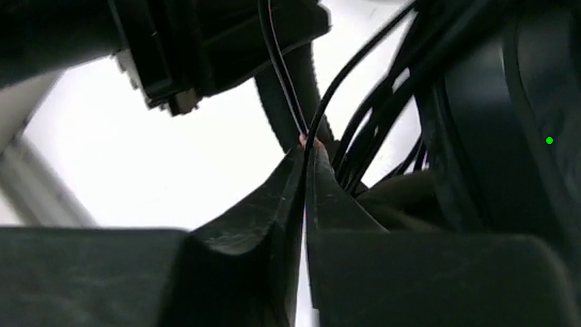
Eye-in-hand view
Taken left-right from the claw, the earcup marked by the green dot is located 2.5 in right.
